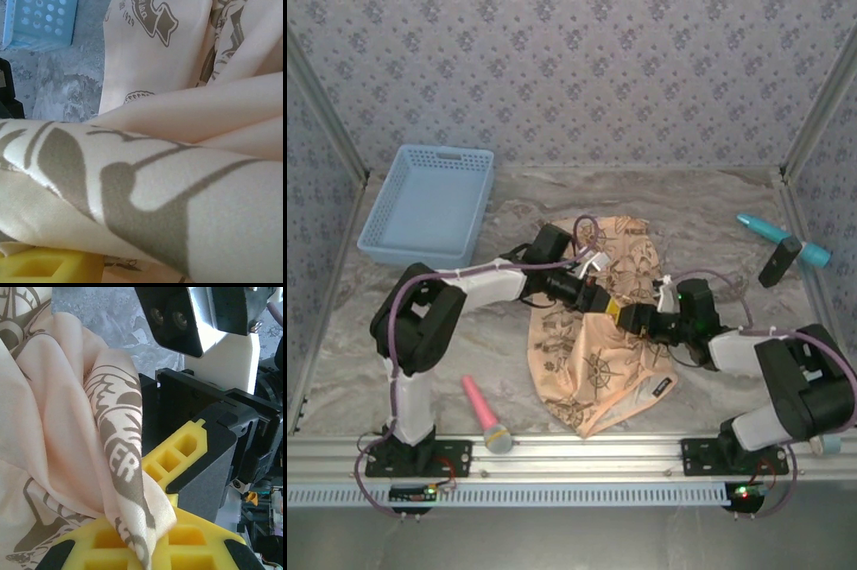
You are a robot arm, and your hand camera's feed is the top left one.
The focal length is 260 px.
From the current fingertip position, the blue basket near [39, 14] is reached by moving 0.168 metres to the left, 0.083 metres up and 0.334 metres forward.
